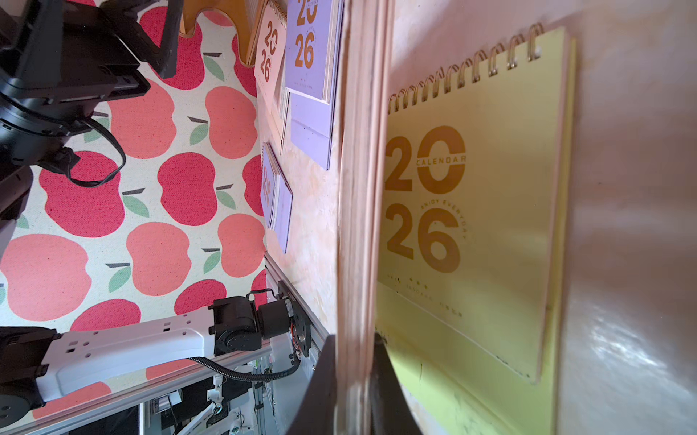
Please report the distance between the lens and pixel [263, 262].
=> 80.1 centimetres
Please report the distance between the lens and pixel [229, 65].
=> 69.4 centimetres
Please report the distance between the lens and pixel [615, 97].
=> 8.7 centimetres
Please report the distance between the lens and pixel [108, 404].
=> 62.3 centimetres
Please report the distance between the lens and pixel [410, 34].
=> 16.8 centimetres
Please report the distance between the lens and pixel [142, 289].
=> 64.7 centimetres
